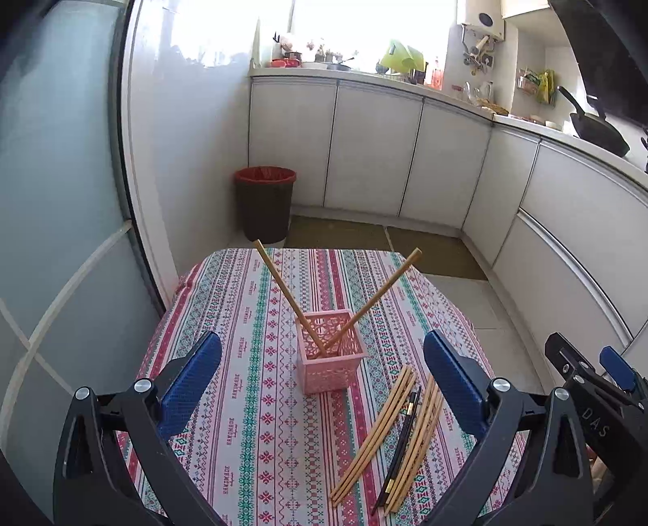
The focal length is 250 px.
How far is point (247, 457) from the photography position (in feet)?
0.77

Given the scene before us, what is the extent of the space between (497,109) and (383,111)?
0.77 meters

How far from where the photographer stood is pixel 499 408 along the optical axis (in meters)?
0.05

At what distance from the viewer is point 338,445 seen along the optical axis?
10.38 inches

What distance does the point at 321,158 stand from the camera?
3.693 feet

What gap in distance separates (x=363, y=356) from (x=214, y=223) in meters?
0.81

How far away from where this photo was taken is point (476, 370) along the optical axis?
0.07 metres

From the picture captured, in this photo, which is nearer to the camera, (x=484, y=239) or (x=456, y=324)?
(x=456, y=324)

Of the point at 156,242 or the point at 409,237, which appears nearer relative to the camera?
the point at 156,242

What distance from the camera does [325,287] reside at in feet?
1.68

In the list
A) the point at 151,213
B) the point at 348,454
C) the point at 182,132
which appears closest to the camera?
the point at 348,454

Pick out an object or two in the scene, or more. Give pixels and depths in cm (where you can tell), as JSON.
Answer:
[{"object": "red liner", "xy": [266, 174]}, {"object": "pink lattice basket", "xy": [329, 351]}, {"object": "patterned tablecloth", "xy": [251, 324], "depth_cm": 41.8}]

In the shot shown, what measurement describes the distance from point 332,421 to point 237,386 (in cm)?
14.5

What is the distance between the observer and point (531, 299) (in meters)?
0.70

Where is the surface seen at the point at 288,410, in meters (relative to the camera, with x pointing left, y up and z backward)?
(0.049, -0.201, -0.299)

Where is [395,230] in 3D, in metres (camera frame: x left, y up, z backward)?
(-0.397, 0.189, -1.338)

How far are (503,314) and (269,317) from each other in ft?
3.23

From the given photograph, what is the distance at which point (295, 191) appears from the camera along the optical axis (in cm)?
123.6
